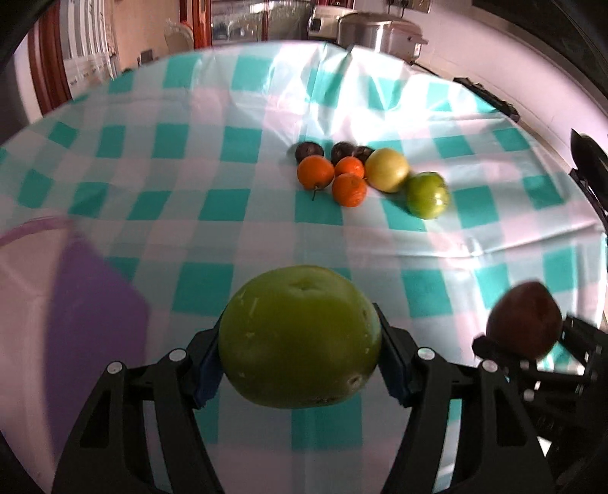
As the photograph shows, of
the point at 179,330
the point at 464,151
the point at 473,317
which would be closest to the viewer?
the point at 179,330

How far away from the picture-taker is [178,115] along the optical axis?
0.270 meters

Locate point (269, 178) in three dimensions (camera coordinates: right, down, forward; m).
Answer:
(-0.045, -0.096, 0.299)

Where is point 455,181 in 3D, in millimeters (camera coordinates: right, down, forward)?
(203, -93, 257)

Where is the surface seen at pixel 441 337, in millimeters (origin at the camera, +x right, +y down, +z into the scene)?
(134, 84, 188)

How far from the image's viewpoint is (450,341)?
185mm

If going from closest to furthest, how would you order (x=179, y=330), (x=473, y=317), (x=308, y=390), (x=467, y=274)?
1. (x=308, y=390)
2. (x=179, y=330)
3. (x=473, y=317)
4. (x=467, y=274)

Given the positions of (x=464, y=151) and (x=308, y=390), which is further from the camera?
(x=464, y=151)

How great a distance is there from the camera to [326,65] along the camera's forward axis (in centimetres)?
26.6

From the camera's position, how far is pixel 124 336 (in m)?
0.151

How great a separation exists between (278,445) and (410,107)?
1.497 feet

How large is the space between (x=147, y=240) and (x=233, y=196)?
0.388 feet

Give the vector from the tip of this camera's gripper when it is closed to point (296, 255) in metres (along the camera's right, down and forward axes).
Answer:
(-0.006, -0.030, 0.101)

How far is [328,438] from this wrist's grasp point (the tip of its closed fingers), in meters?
0.110

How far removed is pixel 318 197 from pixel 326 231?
55mm

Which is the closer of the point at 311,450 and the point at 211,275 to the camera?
the point at 311,450

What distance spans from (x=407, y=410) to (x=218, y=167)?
0.364 m

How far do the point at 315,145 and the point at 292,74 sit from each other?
0.120 metres

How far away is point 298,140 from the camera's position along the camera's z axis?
0.330 meters

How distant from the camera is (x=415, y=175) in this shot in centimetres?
26.4

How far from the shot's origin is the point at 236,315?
2.96 inches

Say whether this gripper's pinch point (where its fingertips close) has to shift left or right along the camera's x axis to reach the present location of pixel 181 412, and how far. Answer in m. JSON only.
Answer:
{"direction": "left", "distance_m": 0.032}

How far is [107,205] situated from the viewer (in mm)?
246

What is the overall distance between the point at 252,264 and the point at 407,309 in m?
0.156

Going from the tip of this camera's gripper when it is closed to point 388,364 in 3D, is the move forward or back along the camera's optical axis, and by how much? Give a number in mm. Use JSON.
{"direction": "back", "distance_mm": 55}

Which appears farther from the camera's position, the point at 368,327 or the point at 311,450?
the point at 311,450

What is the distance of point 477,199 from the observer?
0.237 metres
